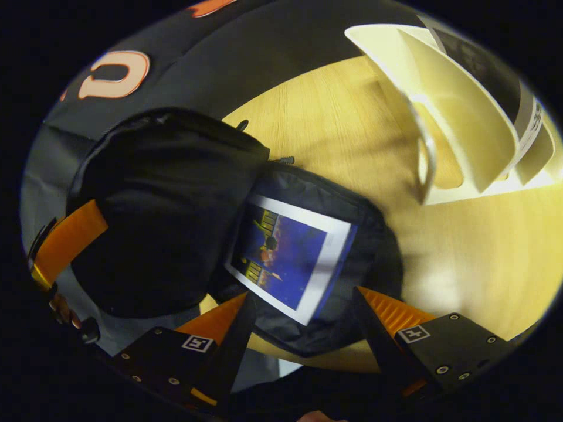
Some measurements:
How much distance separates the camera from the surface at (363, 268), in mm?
About 214 mm from the camera.
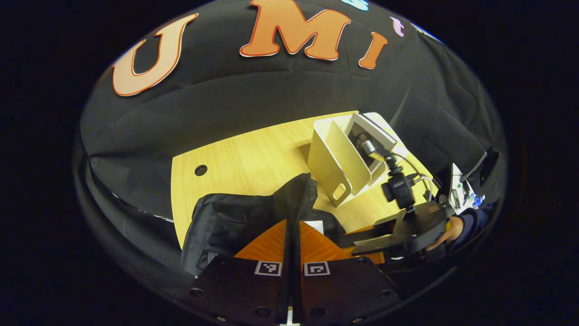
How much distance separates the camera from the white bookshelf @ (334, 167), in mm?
About 375 mm from the camera.
